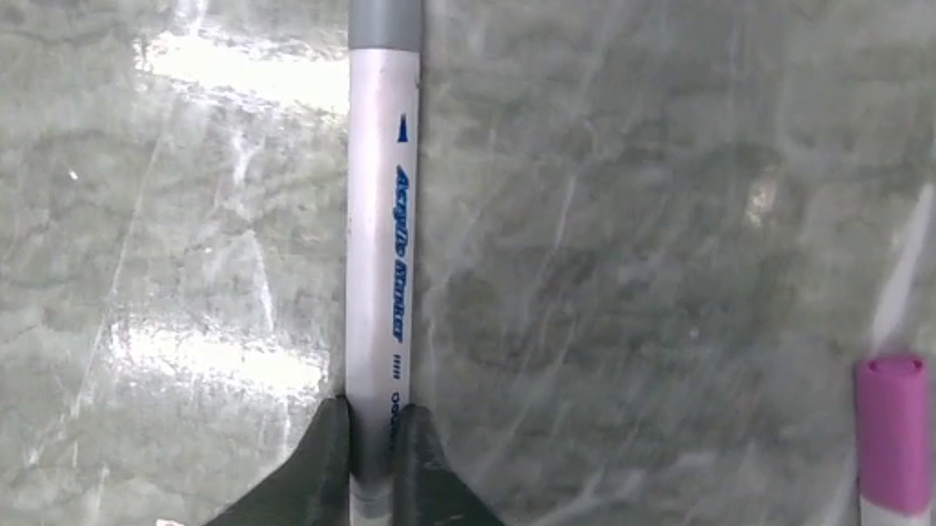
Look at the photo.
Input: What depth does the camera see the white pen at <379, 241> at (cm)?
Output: Estimated at 13.0 cm.
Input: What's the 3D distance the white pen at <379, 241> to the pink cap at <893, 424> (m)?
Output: roughly 0.108 m
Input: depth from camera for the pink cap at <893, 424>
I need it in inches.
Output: Approximately 5.5 in.
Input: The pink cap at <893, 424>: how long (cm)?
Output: I'd say 3.3 cm.
